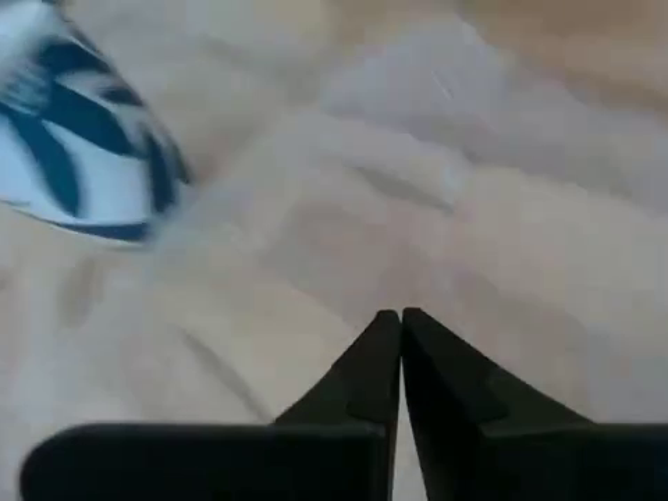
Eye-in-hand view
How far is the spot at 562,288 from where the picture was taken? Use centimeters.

17 cm.

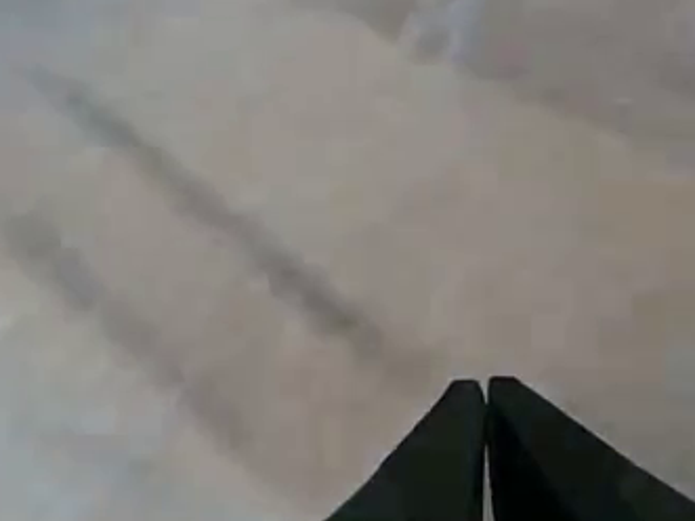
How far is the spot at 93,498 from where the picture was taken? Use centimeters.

14 cm.

